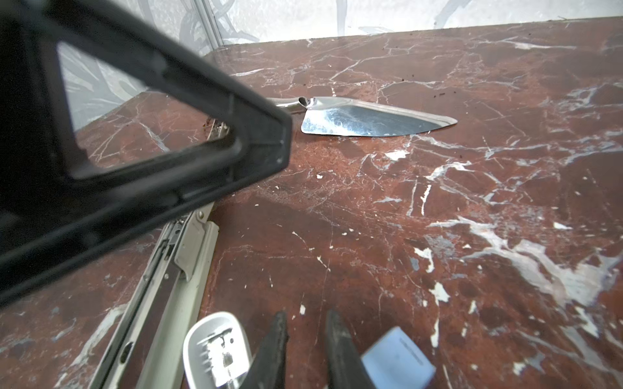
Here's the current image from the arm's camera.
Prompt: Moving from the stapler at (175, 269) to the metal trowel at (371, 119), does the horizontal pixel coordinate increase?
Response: yes

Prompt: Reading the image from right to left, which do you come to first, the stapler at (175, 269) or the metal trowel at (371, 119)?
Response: the metal trowel

